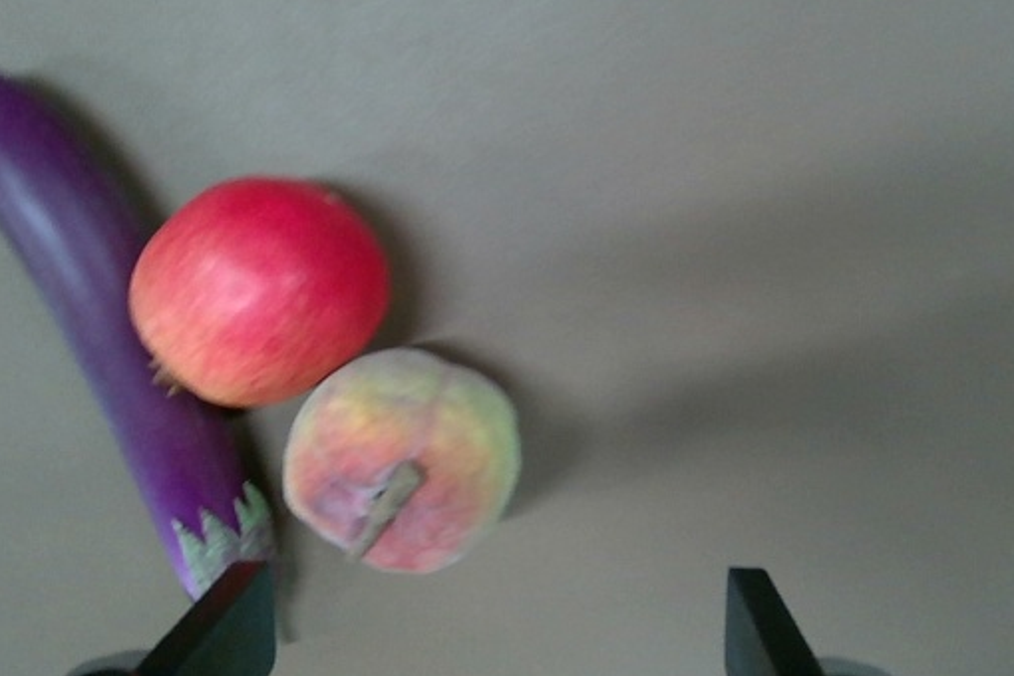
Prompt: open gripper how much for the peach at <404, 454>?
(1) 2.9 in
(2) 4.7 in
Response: (1) 2.9 in

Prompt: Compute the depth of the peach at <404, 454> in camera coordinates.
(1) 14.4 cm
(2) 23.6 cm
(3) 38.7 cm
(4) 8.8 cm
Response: (2) 23.6 cm

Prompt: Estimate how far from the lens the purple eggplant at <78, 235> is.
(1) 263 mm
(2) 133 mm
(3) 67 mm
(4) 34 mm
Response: (1) 263 mm

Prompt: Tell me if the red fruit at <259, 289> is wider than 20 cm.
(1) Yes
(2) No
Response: (2) No

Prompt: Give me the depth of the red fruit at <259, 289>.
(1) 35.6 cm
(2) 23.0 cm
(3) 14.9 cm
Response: (2) 23.0 cm

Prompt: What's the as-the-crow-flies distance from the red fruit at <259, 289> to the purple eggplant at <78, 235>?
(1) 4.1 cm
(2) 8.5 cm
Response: (2) 8.5 cm

